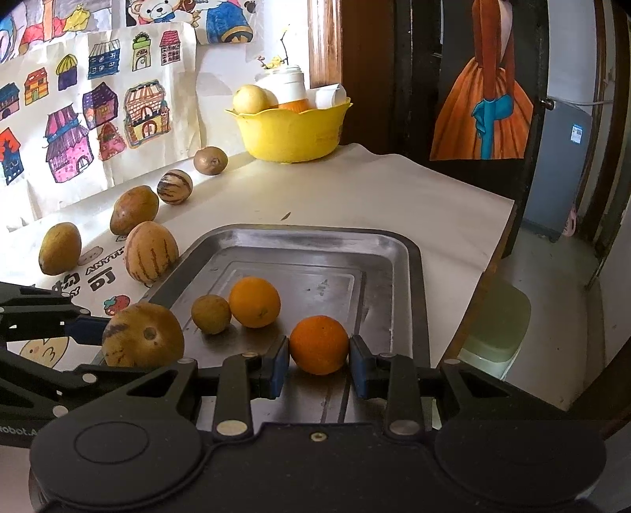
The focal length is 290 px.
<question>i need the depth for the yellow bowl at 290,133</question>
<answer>That's 405 mm.</answer>
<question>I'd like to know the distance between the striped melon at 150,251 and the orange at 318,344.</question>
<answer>I get 168 mm.</answer>
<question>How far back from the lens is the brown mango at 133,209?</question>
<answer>Close to 288 mm.</answer>
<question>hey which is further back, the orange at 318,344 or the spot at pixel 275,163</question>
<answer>The spot at pixel 275,163 is further.</answer>
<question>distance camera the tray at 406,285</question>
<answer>Depth: 203 mm.</answer>
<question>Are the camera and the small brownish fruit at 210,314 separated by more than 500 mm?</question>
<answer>no</answer>
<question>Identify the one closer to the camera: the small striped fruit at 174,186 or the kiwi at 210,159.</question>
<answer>The nearer one is the small striped fruit.</answer>
